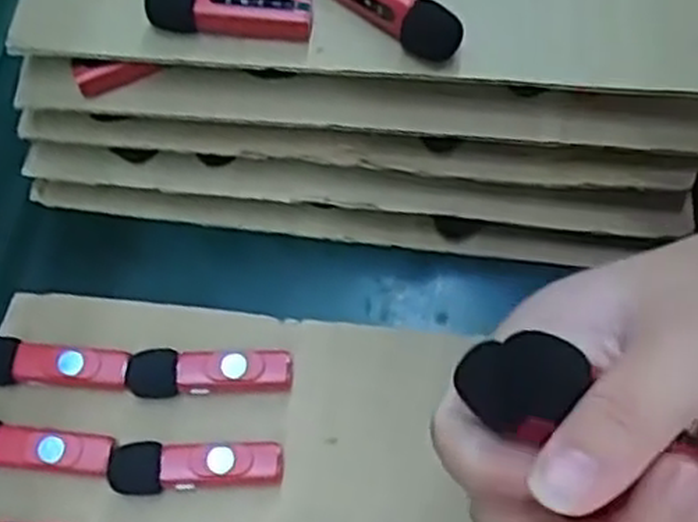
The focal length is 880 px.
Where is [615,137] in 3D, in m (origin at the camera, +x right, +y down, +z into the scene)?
(0.106, -0.050, 0.350)

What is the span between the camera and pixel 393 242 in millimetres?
394

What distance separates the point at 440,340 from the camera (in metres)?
0.363

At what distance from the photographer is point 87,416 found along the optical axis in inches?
13.99

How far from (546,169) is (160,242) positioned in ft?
0.576

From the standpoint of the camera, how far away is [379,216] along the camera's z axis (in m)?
0.386

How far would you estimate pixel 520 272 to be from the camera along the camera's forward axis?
39.2 centimetres

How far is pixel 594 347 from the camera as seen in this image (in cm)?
23.0

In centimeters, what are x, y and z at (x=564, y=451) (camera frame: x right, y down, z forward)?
(4.9, 4.3, 19.9)

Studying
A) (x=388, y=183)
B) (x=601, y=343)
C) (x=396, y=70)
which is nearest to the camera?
(x=601, y=343)

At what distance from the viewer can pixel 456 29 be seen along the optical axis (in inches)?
12.95

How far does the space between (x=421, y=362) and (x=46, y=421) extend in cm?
15.4

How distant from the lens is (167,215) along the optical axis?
40.1 centimetres

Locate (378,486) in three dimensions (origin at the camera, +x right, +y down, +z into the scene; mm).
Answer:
(11, 88, 341)

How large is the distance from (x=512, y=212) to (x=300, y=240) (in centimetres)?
9.6

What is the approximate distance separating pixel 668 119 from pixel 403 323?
0.136 m

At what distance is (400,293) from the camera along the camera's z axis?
0.383 m

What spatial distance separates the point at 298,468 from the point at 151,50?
17.4 cm

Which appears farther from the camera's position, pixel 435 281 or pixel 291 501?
pixel 435 281

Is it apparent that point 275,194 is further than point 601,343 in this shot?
Yes

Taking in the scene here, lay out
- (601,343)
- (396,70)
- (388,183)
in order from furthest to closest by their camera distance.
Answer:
1. (388,183)
2. (396,70)
3. (601,343)

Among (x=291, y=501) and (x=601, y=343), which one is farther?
(x=291, y=501)

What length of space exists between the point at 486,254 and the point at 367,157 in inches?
2.80
